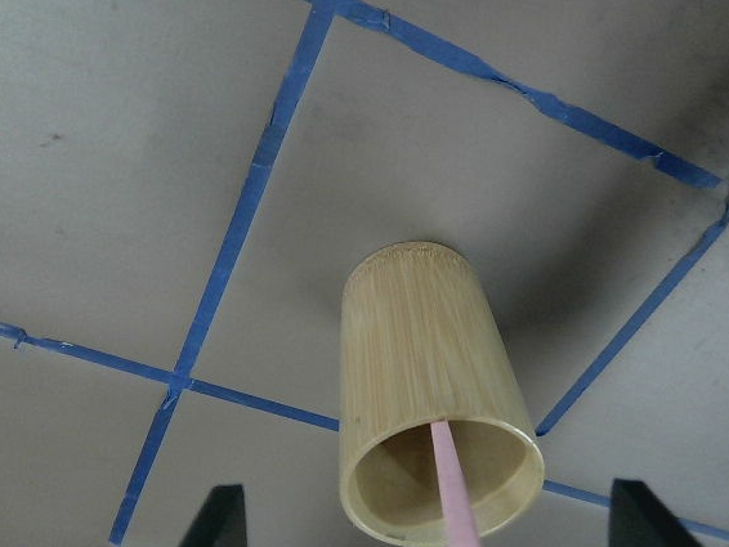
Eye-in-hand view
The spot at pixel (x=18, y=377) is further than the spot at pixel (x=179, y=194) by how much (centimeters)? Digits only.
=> 6.4
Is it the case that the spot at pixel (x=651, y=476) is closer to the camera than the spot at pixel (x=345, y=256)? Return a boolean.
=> false
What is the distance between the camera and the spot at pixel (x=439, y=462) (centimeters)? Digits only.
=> 18.5
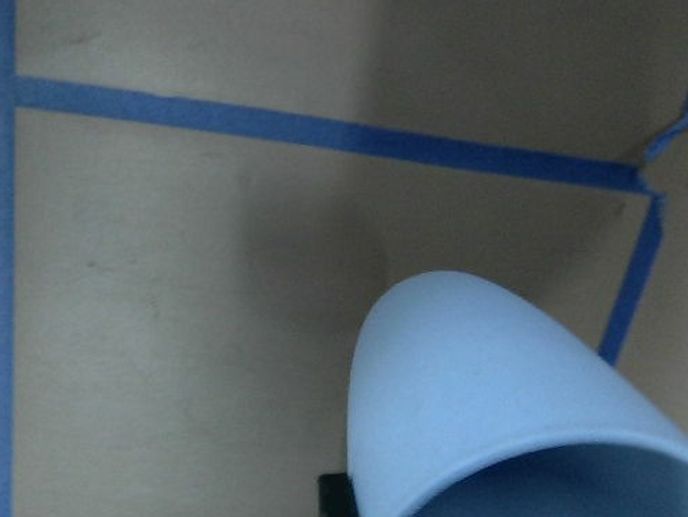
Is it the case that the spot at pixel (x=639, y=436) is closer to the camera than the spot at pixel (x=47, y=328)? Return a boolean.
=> true
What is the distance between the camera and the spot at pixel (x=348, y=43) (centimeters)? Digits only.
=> 21.3
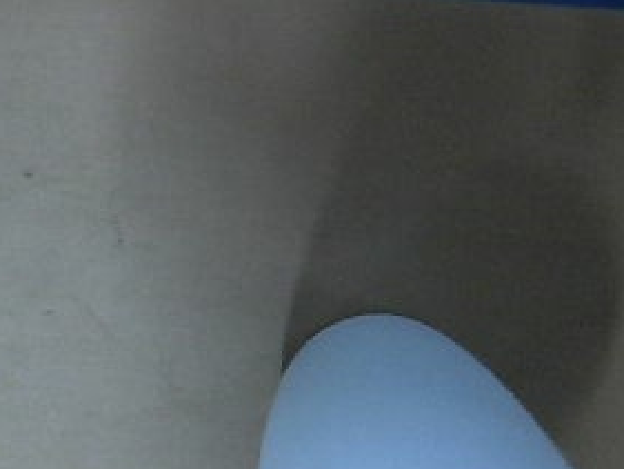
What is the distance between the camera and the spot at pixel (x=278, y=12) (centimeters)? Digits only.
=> 25.3
